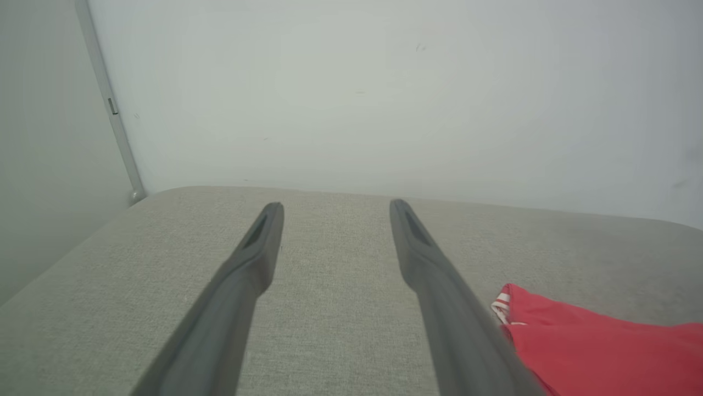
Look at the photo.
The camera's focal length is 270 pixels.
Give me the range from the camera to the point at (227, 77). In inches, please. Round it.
Its depth is about 22 in.
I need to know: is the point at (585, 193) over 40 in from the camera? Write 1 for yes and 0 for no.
0
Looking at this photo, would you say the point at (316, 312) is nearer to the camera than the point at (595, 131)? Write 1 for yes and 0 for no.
1
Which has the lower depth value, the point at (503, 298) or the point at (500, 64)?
The point at (503, 298), I think.
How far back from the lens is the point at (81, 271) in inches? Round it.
It's 12 in away.
